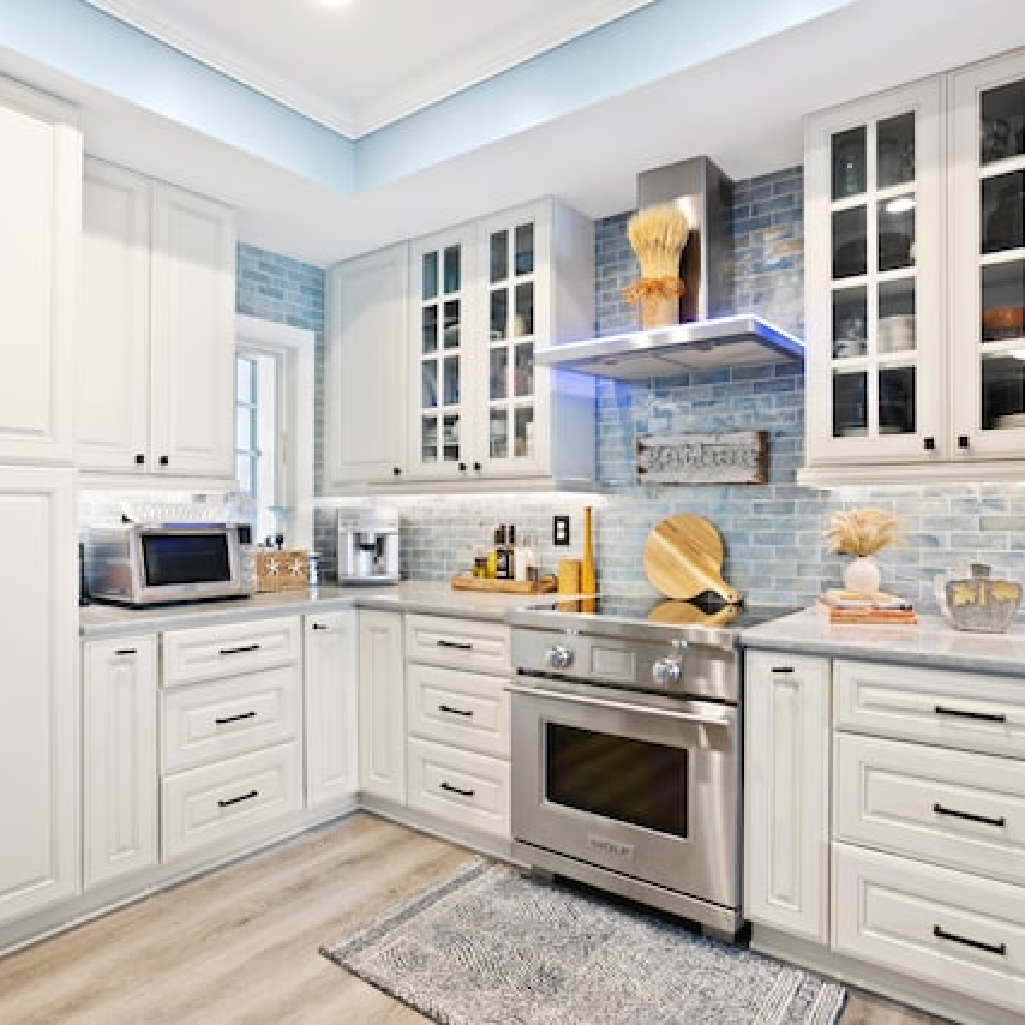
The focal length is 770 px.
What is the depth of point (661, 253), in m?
2.750
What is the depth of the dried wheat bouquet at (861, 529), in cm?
245.7
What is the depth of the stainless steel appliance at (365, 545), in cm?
369.3
